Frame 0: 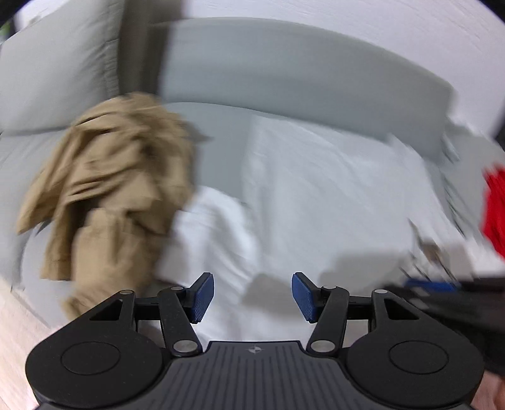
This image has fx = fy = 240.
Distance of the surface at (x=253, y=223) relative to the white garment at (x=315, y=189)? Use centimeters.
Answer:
Approx. 13.2 cm
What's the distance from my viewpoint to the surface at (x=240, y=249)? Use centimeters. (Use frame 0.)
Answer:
Approx. 25.8 cm
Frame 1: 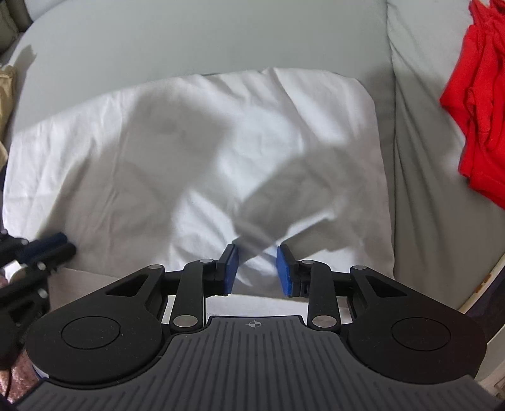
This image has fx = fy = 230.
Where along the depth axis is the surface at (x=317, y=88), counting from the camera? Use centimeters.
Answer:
Approx. 17.7 cm
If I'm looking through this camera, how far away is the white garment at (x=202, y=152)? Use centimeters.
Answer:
Approx. 17.2 cm
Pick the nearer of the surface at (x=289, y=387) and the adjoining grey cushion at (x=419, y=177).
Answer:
The surface at (x=289, y=387)
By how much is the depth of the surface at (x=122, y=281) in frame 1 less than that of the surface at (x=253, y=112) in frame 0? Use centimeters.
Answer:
44.8 cm
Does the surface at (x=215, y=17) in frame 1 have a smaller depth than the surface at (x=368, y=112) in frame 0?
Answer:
Yes
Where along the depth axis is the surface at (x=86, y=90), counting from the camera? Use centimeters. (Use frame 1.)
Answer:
Approx. 19.4 cm
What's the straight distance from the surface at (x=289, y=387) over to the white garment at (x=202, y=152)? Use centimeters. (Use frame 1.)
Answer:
Approx. 16.2 cm
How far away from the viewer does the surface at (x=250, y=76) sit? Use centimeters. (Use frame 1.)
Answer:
Approx. 18.1 cm
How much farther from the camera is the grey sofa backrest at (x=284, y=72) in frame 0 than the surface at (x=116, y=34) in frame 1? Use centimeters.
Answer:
30.6 cm
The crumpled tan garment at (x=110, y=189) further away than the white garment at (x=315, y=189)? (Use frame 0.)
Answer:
No
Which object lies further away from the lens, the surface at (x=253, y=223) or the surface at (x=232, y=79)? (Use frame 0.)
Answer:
The surface at (x=232, y=79)
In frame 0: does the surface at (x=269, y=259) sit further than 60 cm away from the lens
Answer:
No
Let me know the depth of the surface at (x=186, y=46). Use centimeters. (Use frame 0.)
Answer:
Approx. 50.9 cm
